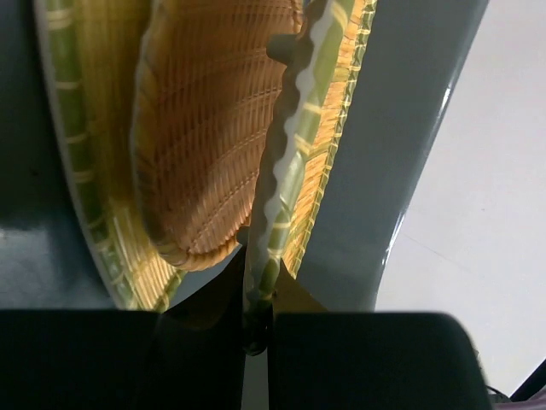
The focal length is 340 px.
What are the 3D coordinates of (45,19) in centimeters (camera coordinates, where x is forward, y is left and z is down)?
(9.0, 6.2, -5.1)

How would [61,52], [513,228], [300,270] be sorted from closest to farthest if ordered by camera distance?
[61,52] → [300,270] → [513,228]

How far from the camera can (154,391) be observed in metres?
0.04

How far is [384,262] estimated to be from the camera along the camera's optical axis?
34.9cm

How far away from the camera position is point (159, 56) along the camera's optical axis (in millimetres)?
113

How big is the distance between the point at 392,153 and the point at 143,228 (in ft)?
0.76

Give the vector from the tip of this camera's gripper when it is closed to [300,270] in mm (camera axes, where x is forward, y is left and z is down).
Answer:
(194, -34, 47)

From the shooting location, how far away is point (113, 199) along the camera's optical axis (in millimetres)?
130

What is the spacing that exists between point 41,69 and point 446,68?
26.4 centimetres

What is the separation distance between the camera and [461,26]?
0.24 metres

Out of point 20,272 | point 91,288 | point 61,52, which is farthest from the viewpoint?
point 91,288

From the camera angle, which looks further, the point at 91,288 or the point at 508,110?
the point at 508,110

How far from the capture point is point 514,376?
0.73 m

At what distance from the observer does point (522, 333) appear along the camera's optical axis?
682 mm

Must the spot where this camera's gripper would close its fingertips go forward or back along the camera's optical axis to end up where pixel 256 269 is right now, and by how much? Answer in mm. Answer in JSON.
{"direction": "back", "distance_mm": 65}

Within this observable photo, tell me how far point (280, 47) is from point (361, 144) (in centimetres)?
23.1

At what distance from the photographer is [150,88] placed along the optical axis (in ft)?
0.38

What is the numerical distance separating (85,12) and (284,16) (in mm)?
129

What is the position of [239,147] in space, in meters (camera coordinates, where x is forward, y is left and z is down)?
(0.203, 0.020, -0.037)

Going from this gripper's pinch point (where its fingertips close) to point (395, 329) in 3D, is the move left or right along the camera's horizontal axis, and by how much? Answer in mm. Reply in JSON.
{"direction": "right", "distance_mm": 18}

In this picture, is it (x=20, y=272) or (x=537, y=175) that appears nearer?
(x=20, y=272)

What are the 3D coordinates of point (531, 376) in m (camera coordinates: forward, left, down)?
(0.702, -0.546, 0.355)

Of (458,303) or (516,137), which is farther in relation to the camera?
(458,303)

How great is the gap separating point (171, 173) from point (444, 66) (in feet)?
0.75

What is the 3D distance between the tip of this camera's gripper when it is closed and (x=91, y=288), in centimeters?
8.0

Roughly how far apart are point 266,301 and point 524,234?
684mm

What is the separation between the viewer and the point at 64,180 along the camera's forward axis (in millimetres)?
123
